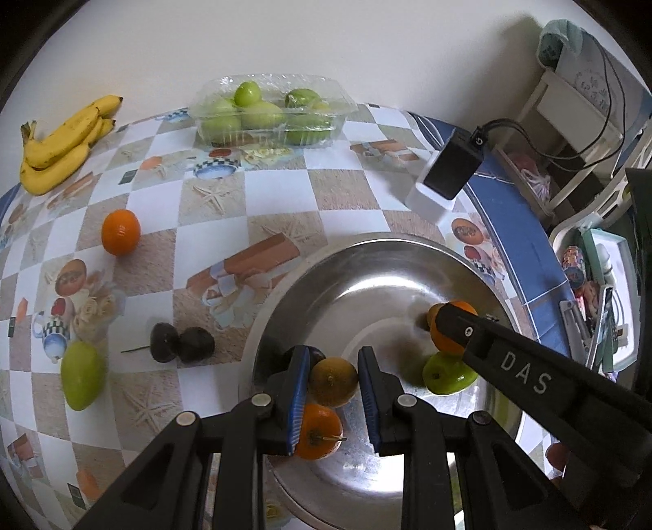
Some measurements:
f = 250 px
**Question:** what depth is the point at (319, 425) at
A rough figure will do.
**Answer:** 13cm.

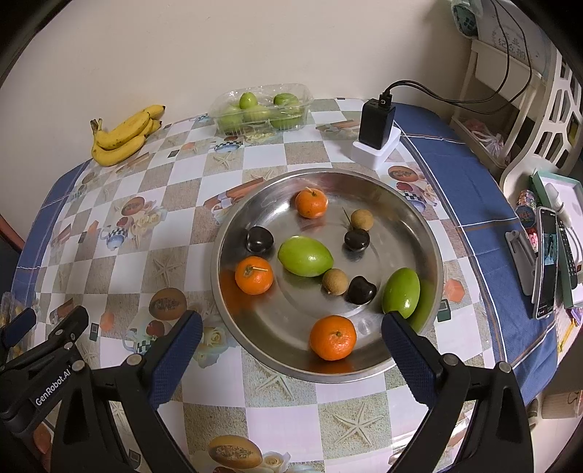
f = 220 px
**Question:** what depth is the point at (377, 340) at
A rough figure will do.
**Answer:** 19cm.

